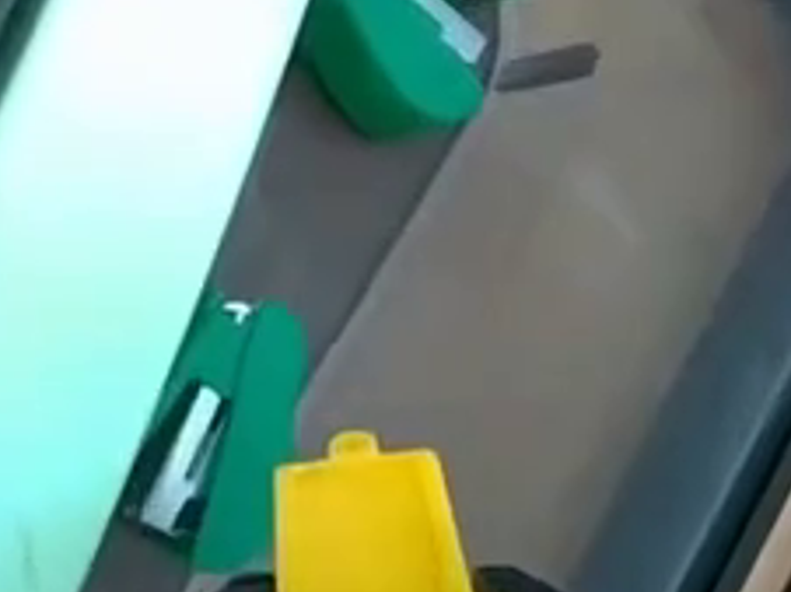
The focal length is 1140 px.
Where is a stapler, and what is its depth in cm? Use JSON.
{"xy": [225, 425], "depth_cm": 15.4}
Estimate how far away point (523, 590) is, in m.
0.100
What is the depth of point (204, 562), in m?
0.155
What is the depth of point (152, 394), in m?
0.117
